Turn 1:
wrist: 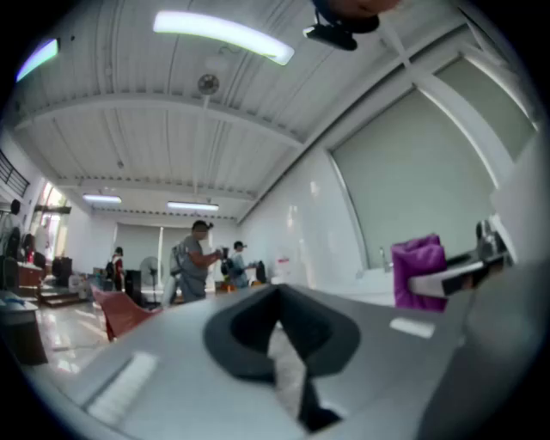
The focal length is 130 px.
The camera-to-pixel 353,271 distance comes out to 4 feet.
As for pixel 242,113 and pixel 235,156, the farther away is pixel 235,156.
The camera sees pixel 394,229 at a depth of 4 feet.
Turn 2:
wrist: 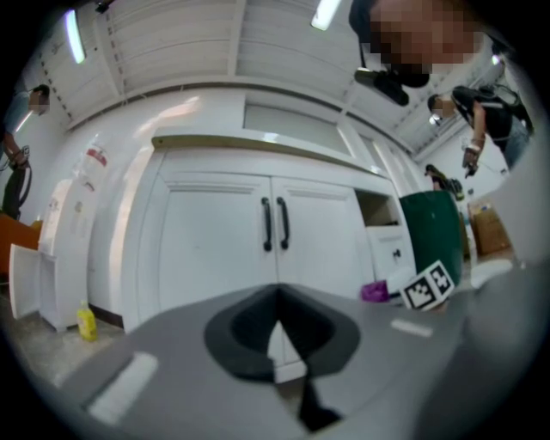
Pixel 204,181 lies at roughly 1 foot from the camera.
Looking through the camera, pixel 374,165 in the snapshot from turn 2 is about 5 feet away.
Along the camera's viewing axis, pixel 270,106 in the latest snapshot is 5 feet out.
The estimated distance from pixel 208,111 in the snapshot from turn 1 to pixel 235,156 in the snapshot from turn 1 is 3 feet.
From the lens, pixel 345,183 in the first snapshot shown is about 5 feet away.
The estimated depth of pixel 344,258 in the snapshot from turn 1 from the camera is 5 feet.
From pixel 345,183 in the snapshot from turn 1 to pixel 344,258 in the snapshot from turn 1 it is 3 feet.
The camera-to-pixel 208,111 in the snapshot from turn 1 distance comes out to 4 feet.
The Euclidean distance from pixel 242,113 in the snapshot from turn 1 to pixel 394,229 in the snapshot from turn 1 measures 7 feet.
